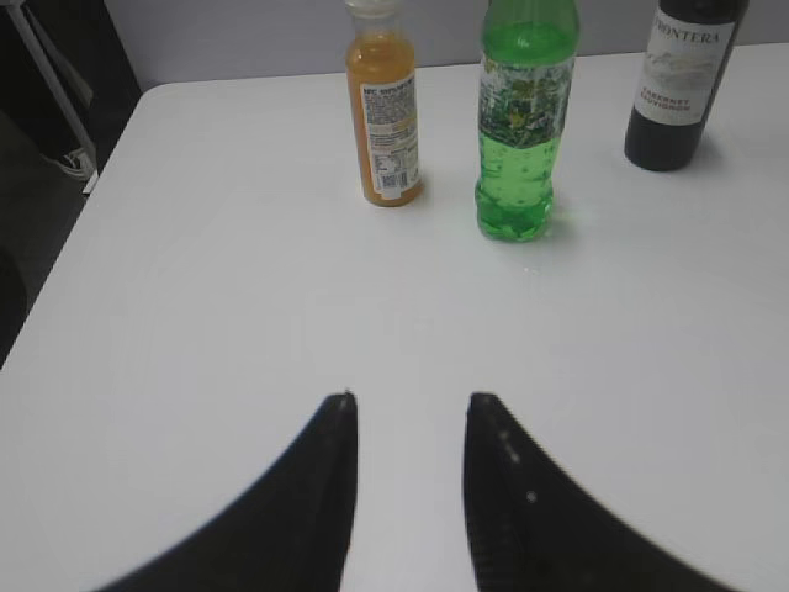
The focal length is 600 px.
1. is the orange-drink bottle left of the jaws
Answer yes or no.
Yes
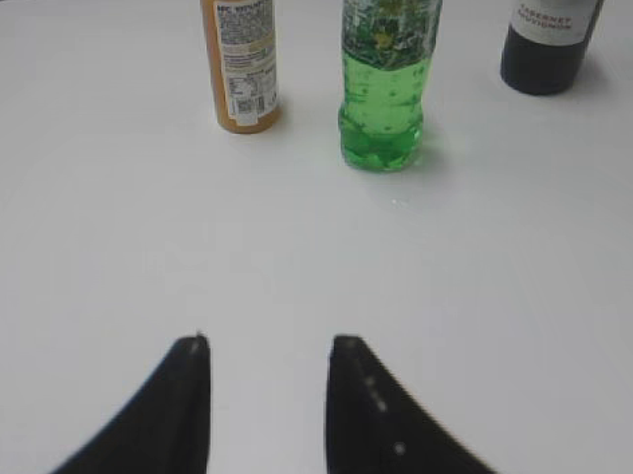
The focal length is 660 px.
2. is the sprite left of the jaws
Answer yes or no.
No
